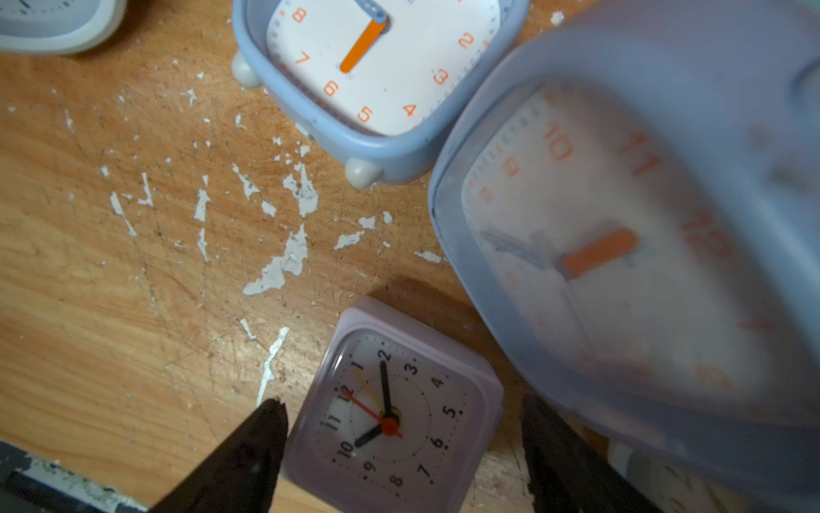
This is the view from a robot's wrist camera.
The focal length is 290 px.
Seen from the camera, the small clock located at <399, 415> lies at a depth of 4 inches.
